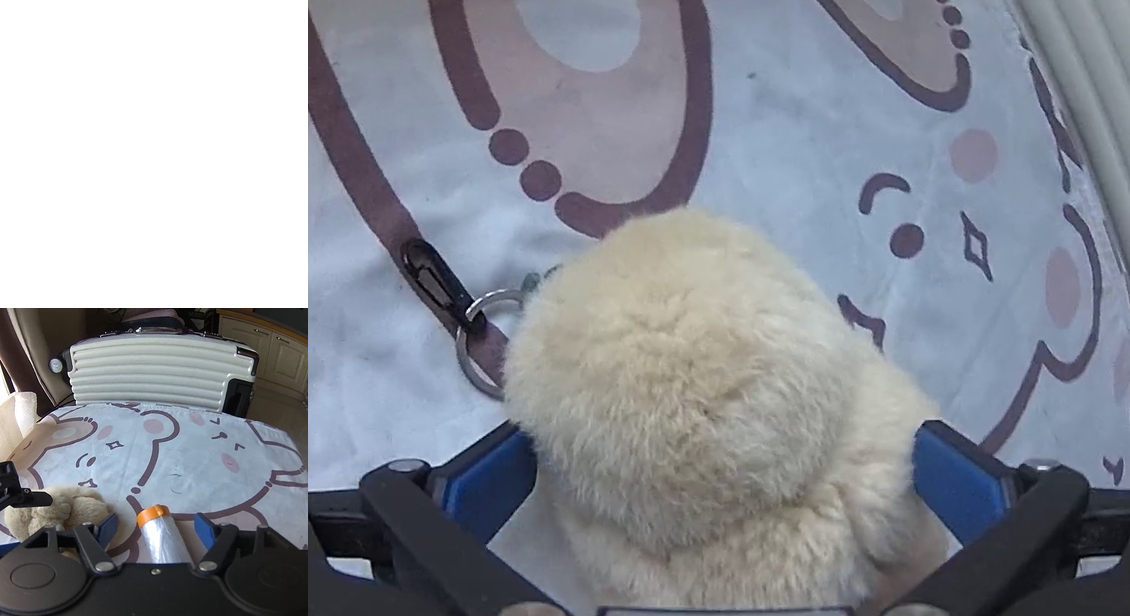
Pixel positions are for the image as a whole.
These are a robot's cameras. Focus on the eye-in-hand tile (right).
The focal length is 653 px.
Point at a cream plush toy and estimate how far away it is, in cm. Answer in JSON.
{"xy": [715, 411], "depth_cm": 12.3}
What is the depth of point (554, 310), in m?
0.137
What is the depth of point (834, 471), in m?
0.140
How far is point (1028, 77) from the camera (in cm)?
36.8
